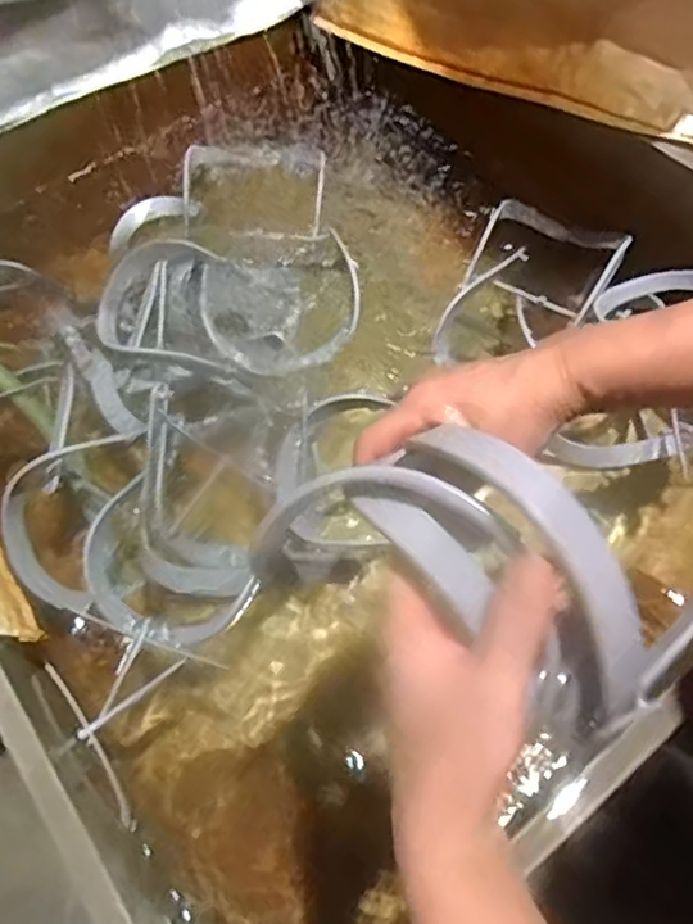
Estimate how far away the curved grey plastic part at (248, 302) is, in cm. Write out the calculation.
Edges: (96, 314), (360, 305)
Physical size: about 30.0 cm
Size in the image = sqrt((360 - 96)^2 + (314 - 305)^2) = 264 px
Focal length: about 720 px
Distance = focal length * physical size / size in the image = 720 * 30.0 / 264 = 81.8 cm
